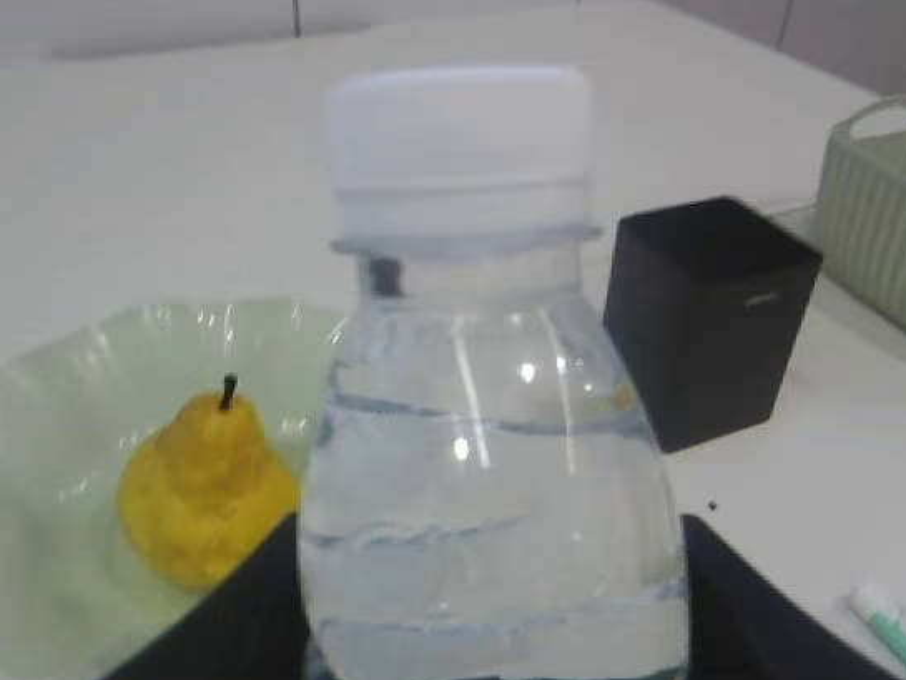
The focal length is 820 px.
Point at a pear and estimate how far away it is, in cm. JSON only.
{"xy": [205, 487], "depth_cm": 32.9}
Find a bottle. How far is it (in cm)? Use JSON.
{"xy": [494, 576], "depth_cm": 8.6}
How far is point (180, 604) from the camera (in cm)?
33.1
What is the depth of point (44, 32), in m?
0.841
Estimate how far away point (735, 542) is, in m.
0.382
